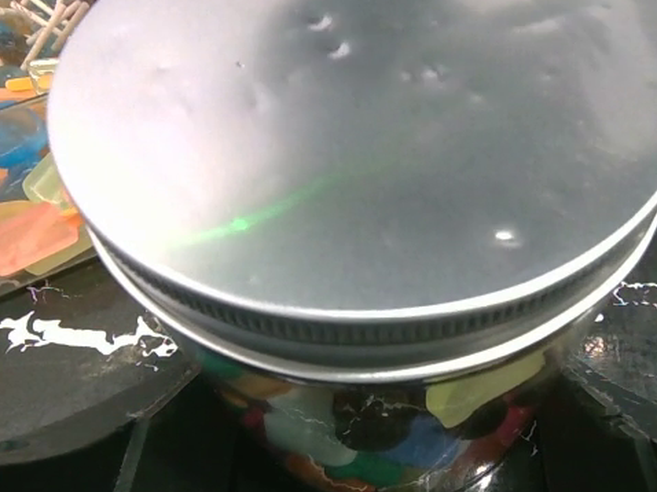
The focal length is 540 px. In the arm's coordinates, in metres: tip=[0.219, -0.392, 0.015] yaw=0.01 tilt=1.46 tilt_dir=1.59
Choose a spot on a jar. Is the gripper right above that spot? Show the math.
Jar: at (378, 177)
Where the gripper would land: (393, 358)
Error right in the image ~ 0.002 m
Error up in the image ~ -0.024 m (measured parallel to the ground, though from here the point appears above the landing spot)
Image right, in the arm's axes = (cos(yaw), sin(yaw)) = (cos(0.01), sin(0.01)) = (1.000, 0.010)
Image up, in the arm's axes = (-sin(yaw), cos(yaw)) = (-0.010, 1.000)
Move = error right * image right + error up * image up = 0.002 * (1.000, 0.010) + (-0.024) * (-0.010, 1.000) = (0.002, -0.024) m
Target = tip + move = (0.219, -0.392) + (0.002, -0.024) = (0.221, -0.416) m
Length of the move = sqrt(0.002**2 + (-0.024)**2) = 0.024 m
Lined up (within 0.02 m)? 0.024 >= 0.02, so no
